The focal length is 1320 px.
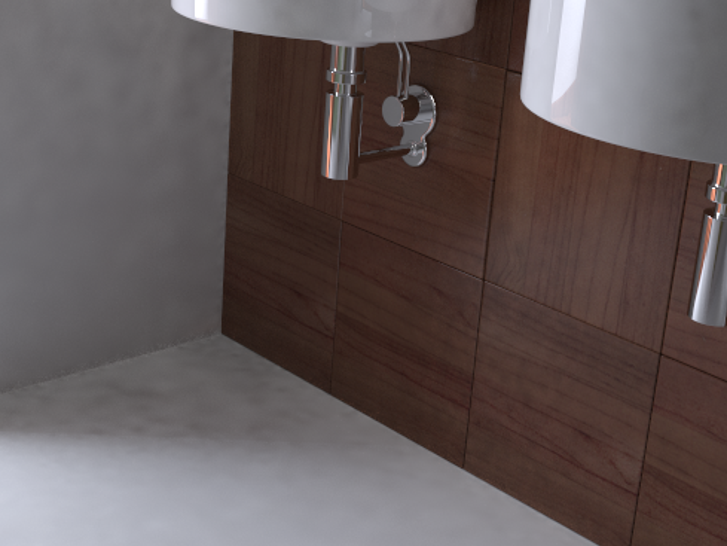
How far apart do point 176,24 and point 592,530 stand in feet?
3.48

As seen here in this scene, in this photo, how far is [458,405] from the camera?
2051mm

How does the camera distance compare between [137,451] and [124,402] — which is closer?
[137,451]

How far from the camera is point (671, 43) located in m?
1.17

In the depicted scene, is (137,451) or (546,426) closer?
(546,426)

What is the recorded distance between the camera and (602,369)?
71.8 inches

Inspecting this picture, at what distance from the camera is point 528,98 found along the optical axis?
1335 millimetres

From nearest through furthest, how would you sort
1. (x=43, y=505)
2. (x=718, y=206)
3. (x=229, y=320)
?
(x=718, y=206) → (x=43, y=505) → (x=229, y=320)

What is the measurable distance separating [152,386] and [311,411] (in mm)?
281

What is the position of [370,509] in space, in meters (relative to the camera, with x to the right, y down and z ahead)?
(0.01, 0.35, 1.94)

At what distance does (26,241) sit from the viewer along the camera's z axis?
7.02 ft

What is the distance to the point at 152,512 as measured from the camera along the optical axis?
189 centimetres

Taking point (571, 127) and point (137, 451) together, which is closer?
point (571, 127)

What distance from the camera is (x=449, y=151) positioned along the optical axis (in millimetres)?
1957

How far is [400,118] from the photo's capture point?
1.94 meters

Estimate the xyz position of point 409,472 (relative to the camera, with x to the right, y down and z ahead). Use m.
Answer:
(0.07, 0.31, 2.05)

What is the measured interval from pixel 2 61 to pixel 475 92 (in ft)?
2.39

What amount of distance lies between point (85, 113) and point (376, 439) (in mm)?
711

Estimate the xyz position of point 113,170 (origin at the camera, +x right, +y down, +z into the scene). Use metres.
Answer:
(-0.42, -0.17, 2.21)

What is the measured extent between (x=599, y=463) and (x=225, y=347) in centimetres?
83

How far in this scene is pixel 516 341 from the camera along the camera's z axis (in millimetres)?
1935

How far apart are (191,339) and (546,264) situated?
0.83m

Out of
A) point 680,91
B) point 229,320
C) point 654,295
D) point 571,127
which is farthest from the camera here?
point 229,320
